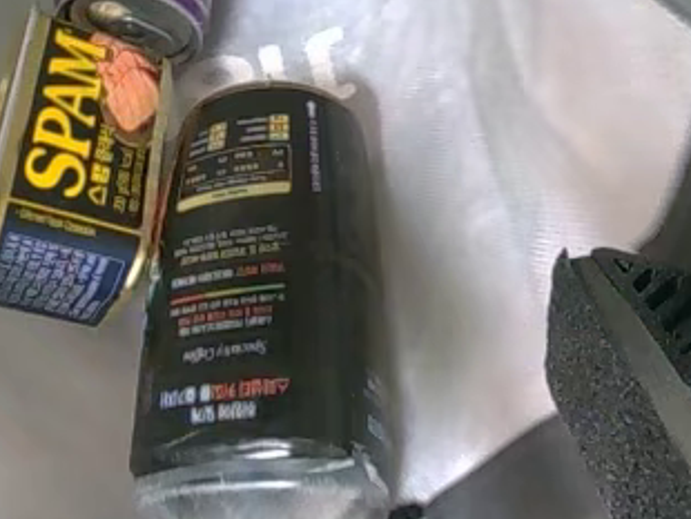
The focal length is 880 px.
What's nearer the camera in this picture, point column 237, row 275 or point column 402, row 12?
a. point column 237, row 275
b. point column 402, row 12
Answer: a
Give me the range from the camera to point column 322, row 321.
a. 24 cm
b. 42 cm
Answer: a
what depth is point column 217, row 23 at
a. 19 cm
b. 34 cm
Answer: b
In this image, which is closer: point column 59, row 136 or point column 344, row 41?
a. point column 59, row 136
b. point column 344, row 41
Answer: a
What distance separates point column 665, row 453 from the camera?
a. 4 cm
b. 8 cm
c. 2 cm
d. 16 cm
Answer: b
